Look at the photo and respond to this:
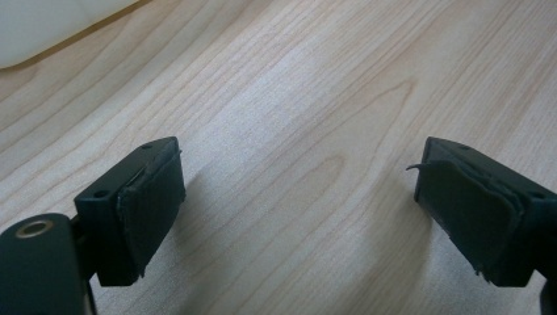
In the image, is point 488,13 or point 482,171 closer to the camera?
point 482,171

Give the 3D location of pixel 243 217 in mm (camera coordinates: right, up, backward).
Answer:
(-12, -20, -98)

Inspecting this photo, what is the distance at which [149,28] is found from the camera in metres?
0.13

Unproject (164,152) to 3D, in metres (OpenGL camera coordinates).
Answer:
(-0.033, 0.001, -0.082)

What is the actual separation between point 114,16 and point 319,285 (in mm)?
149

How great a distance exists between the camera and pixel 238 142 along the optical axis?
110 mm

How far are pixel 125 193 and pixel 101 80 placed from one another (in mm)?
82

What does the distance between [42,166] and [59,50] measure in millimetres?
57

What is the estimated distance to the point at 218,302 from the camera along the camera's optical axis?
0.287 feet

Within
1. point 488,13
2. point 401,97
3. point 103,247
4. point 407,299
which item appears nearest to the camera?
point 103,247

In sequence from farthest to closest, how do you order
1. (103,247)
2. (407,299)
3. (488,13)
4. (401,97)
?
(488,13)
(401,97)
(407,299)
(103,247)

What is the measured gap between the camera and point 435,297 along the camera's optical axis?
0.289 feet

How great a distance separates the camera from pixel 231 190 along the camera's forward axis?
10.2cm

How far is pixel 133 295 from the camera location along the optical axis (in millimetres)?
88

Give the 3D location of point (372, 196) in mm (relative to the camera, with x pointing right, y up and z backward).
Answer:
(33, -14, -101)

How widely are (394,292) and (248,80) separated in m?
0.10

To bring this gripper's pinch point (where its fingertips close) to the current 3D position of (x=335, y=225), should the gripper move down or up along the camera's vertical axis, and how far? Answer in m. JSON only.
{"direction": "down", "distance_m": 0.021}

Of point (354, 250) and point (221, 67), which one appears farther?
point (221, 67)

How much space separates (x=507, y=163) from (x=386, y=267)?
0.06 m

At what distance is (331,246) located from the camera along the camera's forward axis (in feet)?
0.31

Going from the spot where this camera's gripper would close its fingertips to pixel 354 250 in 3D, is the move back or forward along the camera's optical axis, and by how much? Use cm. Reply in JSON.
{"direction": "back", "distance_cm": 1.8}

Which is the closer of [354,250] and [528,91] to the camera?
[354,250]

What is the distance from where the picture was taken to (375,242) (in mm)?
95

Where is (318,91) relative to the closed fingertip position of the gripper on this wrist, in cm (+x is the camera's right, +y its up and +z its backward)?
(0.7, 3.0, -0.8)

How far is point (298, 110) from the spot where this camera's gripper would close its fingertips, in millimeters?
21

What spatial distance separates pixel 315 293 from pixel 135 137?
0.09 metres

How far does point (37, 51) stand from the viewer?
0.409 feet
